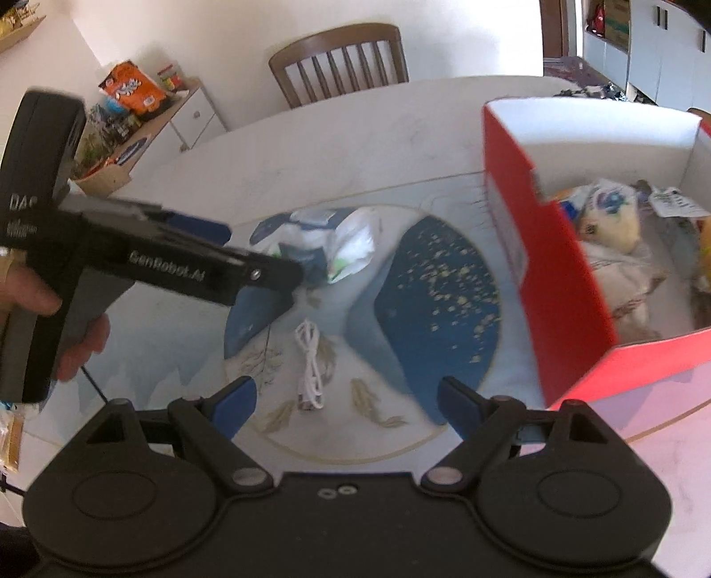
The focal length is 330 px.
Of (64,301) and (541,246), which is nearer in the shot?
(64,301)

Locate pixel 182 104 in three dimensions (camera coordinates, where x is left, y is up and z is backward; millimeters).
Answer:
(556, 672, -862)

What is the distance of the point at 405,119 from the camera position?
0.42 m

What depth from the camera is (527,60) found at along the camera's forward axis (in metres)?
0.87

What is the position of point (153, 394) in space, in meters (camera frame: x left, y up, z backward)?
(0.203, -0.093, -0.293)

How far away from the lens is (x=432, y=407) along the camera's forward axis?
219mm

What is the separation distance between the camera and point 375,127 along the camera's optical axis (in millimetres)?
425

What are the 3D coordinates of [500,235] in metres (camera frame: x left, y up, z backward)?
(-0.136, 0.062, -0.271)

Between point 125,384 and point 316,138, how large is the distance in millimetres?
421

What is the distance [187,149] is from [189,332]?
0.86 meters

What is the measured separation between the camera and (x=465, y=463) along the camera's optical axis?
0.199ft

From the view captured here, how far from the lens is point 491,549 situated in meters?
0.04

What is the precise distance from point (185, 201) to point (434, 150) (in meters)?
0.39

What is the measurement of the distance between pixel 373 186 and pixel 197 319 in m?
0.24

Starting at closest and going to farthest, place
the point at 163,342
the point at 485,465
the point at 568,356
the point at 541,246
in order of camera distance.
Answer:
1. the point at 485,465
2. the point at 568,356
3. the point at 541,246
4. the point at 163,342

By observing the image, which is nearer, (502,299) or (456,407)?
(456,407)

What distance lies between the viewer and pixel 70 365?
5.78 inches

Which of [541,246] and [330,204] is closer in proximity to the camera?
[541,246]

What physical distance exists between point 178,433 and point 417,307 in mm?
214

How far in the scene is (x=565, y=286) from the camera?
14.6 centimetres

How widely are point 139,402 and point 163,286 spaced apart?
0.25m

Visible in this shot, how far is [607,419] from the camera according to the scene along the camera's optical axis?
0.560ft

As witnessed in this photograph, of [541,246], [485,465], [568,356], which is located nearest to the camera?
[485,465]
